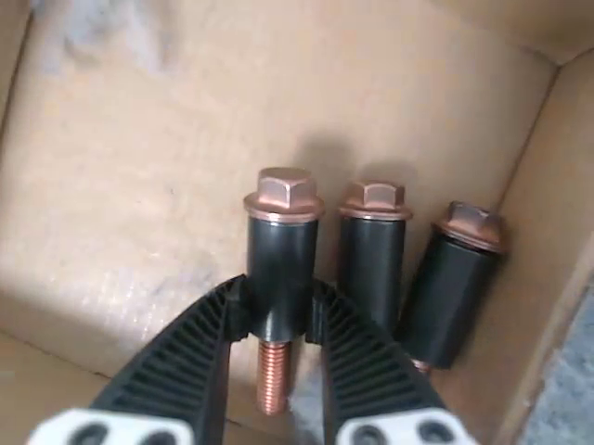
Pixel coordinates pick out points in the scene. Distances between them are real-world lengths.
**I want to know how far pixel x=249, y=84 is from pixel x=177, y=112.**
Roughly 26mm

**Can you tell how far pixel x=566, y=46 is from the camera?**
Roughly 127mm

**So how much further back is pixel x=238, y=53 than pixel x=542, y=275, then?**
Roughly 29mm

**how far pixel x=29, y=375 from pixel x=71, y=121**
Roughly 87mm

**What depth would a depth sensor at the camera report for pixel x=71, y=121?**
Roughly 143mm

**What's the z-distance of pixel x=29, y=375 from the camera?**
Roughly 140mm

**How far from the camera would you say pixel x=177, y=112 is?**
Roughly 141mm

